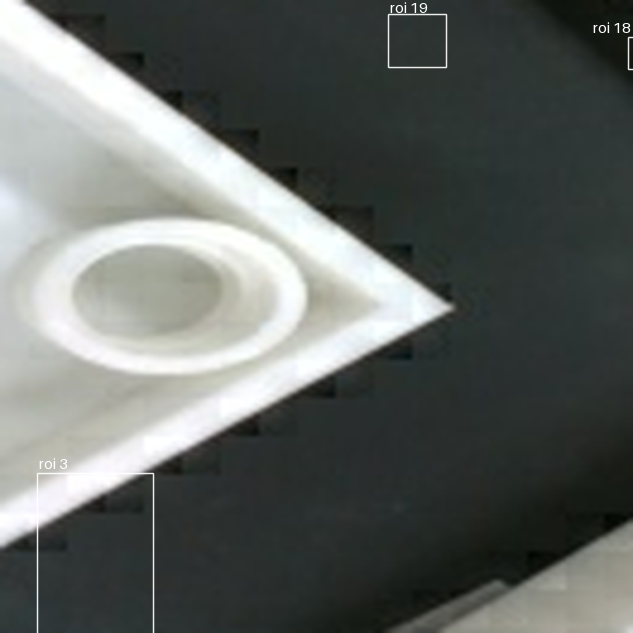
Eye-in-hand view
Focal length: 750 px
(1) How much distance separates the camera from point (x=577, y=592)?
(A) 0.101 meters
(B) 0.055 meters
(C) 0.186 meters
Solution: (C)
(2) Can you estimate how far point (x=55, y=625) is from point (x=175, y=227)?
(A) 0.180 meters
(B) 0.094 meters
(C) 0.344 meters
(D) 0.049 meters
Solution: (B)
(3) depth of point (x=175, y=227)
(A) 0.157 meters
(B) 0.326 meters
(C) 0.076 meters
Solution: (A)
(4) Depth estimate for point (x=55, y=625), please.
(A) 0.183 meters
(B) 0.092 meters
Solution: (A)
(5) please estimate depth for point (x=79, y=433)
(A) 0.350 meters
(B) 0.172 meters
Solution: (B)
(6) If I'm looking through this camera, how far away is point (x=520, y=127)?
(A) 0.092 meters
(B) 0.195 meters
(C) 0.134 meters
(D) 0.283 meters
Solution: (B)
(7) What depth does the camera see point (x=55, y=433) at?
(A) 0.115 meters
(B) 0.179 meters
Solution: (B)
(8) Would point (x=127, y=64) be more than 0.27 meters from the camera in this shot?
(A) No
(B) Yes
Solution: (A)
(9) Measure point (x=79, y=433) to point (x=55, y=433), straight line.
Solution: 0.009 meters
